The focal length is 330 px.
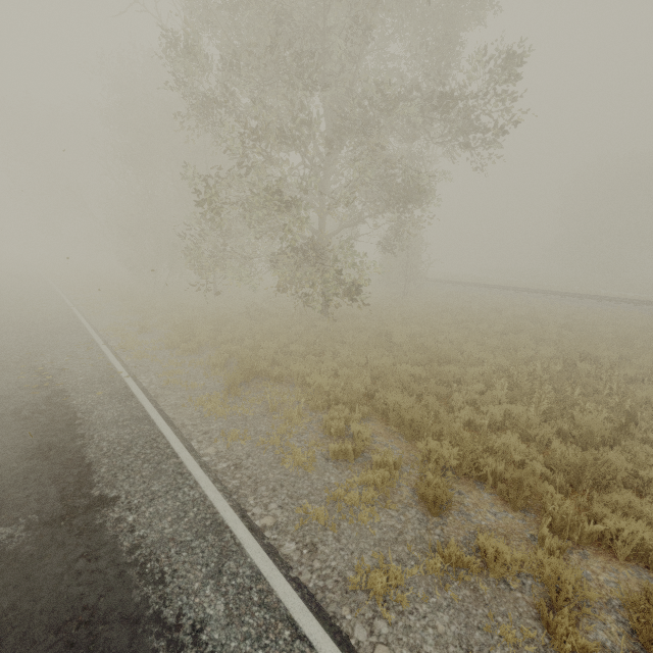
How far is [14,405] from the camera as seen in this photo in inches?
268

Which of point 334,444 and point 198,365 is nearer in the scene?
point 334,444

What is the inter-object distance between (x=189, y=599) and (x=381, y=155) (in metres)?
12.1

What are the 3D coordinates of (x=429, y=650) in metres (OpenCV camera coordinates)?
(0.98, 3.11, 3.13)

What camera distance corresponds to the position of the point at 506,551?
3.70 metres

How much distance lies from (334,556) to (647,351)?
46.0ft

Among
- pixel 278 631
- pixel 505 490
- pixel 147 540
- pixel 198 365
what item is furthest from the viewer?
pixel 198 365

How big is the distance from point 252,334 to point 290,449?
7.40 m

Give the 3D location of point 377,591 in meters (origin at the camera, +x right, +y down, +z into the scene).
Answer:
(0.55, 2.87, 3.54)

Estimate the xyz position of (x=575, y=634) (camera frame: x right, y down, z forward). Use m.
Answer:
(2.48, 3.06, 3.25)

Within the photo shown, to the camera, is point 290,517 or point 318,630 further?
point 290,517

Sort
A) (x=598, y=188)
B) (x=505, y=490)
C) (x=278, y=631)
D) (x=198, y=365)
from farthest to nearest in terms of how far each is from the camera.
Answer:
(x=598, y=188) → (x=198, y=365) → (x=505, y=490) → (x=278, y=631)

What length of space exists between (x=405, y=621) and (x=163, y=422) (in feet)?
17.4

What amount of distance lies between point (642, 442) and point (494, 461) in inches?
162

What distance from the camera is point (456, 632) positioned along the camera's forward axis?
3.29 m

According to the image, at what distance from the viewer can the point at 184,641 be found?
9.71ft

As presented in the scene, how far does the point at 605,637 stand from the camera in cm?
329

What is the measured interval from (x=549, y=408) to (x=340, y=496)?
577 cm

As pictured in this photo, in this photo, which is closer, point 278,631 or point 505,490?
point 278,631

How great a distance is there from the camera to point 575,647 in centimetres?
304

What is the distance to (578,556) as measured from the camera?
13.7 feet

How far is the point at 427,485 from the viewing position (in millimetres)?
4922
